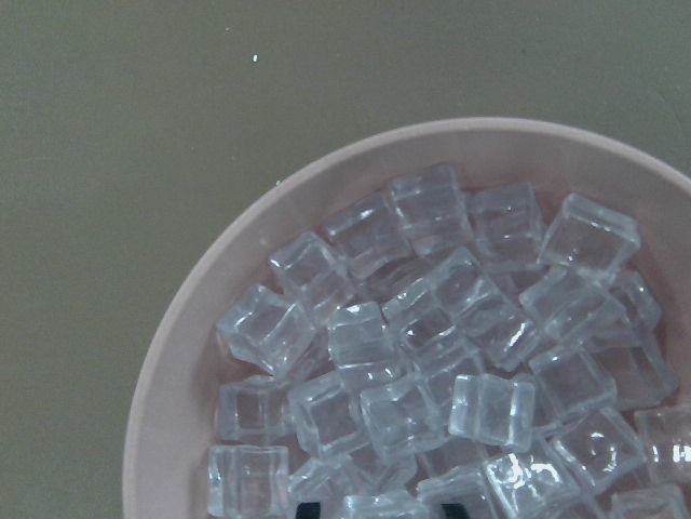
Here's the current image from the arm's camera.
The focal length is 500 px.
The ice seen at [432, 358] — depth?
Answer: I'd say 183 millimeters.
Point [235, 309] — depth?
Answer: I'd say 167 millimeters.
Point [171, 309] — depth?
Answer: I'd say 137 millimeters.
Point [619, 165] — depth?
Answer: I'd say 144 millimeters.
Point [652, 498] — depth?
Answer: I'd say 171 millimeters.
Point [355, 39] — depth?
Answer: I'd say 240 millimeters.
